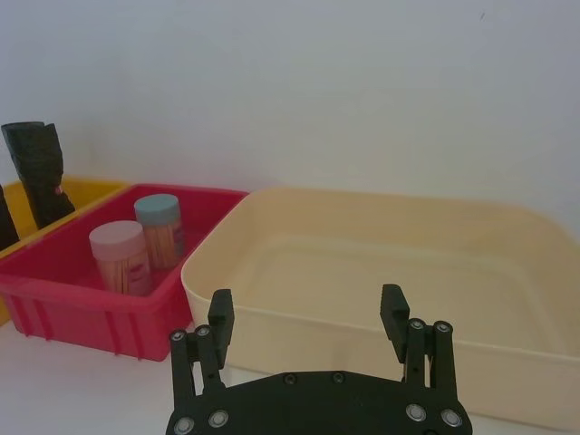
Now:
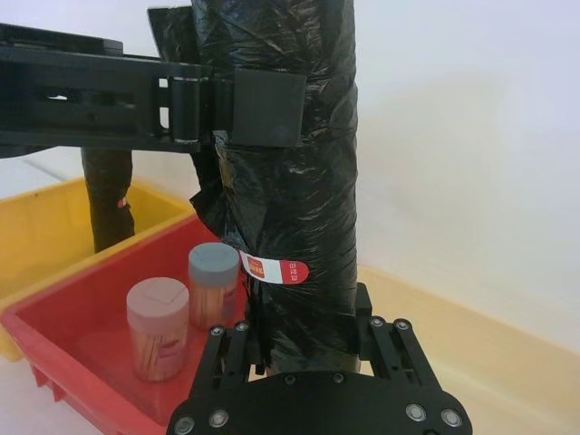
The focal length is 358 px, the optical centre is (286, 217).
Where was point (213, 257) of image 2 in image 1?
[155, 202]
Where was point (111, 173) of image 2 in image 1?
[44, 160]
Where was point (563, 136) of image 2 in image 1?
[377, 42]
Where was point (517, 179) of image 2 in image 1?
[360, 81]
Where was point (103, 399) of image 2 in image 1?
[94, 295]
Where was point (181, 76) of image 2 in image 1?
moved
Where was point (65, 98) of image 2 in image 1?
moved
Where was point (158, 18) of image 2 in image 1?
moved
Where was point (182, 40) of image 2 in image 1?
moved
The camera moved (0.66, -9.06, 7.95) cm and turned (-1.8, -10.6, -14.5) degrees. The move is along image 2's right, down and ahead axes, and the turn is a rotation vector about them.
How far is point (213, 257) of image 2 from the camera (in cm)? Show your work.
Same point in image 1: (155, 202)
Lens distortion: small
With the camera's turn undone = (155, 202) rotated by (1.8, 10.6, 14.5) degrees = (234, 169)
Disparity in y = 169 - 257 = -88 px
Pixels from centre = 169 - 217 = -48 px
Depth = (focal length · move down - pixels from centre · move ahead) / disparity = (358 · (-9.06) - (-48) · 7.95) / (-88) = (-3243.48 - (-381.6)) / (-88) = -2861.88 / (-88) = 32.5 cm
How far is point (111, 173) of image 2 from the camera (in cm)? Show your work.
Same point in image 1: (44, 160)
Lens distortion: small
With the camera's turn undone = (44, 160) rotated by (1.8, 10.6, 14.5) degrees = (149, 108)
Disparity in y = 108 - 173 = -65 px
Pixels from centre = 108 - 217 = -109 px
Depth = (focal length · move down - pixels from centre · move ahead) / disparity = (358 · (-9.06) - (-109) · 7.95) / (-65) = (-3243.48 - (-866.55)) / (-65) = -2376.93 / (-65) = 36.6 cm
